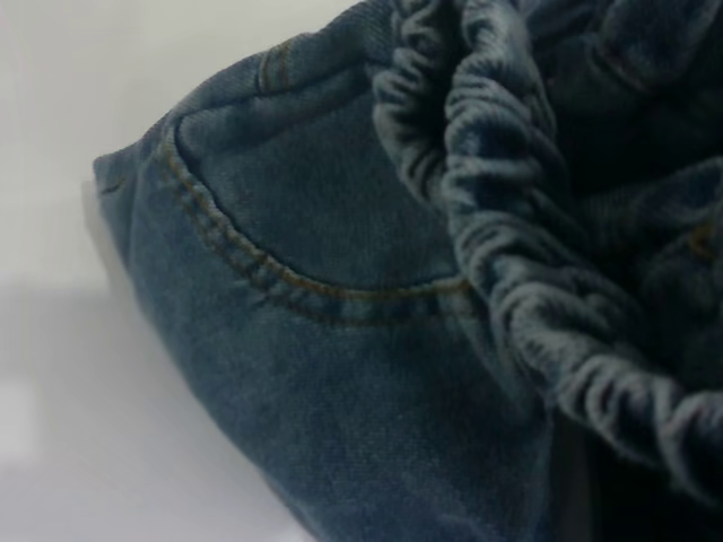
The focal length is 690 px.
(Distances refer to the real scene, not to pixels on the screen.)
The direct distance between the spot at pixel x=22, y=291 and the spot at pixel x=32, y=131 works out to 6 cm.
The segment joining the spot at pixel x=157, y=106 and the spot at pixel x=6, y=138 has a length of 6 cm.
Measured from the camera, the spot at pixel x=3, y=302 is 24 cm away.
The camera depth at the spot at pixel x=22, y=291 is 25 cm.
